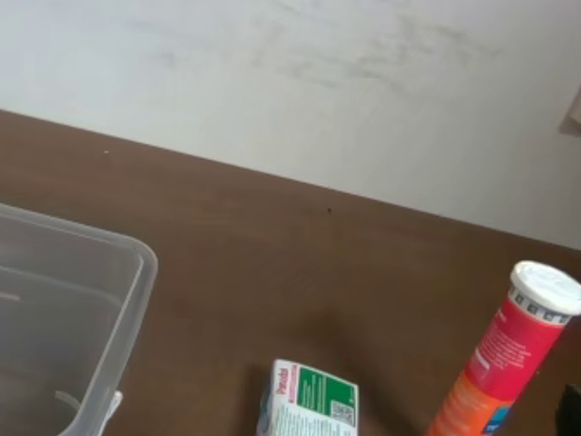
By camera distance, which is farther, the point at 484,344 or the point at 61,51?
the point at 61,51

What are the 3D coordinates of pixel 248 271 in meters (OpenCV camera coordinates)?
(-0.034, 0.043, 0.453)

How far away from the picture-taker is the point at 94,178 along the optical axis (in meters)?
0.51

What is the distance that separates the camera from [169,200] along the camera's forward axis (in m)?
0.52

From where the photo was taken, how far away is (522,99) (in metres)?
0.60

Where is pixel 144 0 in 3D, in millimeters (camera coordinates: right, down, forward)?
(-144, -214, 545)

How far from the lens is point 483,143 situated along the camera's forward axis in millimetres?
622

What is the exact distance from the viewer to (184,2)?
547mm

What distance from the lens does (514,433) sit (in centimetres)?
37.7

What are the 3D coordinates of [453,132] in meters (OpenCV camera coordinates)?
(0.172, -0.090, 0.617)

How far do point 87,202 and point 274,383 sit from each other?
0.839 feet

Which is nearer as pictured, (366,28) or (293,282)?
(293,282)

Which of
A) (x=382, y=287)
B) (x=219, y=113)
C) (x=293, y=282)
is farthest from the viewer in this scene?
(x=219, y=113)

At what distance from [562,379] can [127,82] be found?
48.3 cm

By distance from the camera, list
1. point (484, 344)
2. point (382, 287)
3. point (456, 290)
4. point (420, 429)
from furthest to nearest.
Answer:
point (456, 290)
point (382, 287)
point (420, 429)
point (484, 344)

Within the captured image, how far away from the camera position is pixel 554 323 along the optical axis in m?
0.26

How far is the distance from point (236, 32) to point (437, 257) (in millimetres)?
300

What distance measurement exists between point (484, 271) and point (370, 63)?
237 mm

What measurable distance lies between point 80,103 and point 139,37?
0.324 ft

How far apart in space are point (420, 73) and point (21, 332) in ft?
1.50

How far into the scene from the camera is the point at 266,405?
303 millimetres

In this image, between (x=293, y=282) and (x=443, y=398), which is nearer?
(x=443, y=398)

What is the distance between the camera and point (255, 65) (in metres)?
0.58
